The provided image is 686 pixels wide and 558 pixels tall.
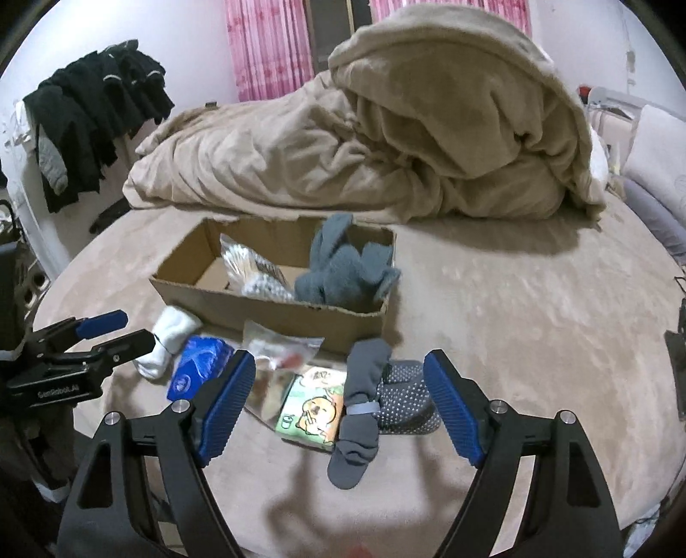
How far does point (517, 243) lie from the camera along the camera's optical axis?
353 millimetres

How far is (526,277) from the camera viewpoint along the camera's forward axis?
29.4 cm

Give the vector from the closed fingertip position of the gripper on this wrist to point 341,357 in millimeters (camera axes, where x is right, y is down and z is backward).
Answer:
(2, 34, -111)

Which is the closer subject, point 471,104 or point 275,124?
point 471,104

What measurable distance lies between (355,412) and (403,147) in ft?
1.166

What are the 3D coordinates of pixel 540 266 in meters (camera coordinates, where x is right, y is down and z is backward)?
(0.298, -0.023, -0.307)

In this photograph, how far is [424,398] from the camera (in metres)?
0.158

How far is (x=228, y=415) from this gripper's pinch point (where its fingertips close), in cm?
6.4

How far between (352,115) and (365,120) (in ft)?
0.084

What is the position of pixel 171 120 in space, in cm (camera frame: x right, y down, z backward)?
(-55.8, -54.0, -63.1)

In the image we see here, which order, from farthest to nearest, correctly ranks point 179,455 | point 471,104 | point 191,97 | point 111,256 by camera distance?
point 191,97, point 111,256, point 471,104, point 179,455

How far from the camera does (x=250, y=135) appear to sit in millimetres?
437

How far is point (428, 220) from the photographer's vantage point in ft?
1.364

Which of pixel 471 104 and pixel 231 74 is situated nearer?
pixel 471 104

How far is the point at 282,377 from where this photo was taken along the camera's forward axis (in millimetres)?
201

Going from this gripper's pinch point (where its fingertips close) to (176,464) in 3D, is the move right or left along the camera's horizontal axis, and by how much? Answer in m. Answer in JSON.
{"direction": "left", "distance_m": 0.044}

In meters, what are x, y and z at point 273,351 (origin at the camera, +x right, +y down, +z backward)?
(-0.051, 0.054, -0.199)

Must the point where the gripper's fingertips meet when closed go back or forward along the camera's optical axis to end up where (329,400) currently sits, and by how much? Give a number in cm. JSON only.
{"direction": "forward", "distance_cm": 5.7}

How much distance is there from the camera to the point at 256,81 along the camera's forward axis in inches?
83.26

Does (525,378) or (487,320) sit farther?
(487,320)

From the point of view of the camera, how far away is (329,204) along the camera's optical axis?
0.429 metres

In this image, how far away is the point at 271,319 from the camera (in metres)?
0.224

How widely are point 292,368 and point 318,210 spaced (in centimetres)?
30.5

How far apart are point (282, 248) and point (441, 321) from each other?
8.10 inches

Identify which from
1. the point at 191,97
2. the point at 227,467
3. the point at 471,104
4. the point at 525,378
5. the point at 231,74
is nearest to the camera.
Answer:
the point at 227,467

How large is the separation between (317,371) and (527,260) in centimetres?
33.4

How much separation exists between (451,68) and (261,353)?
34.9 cm
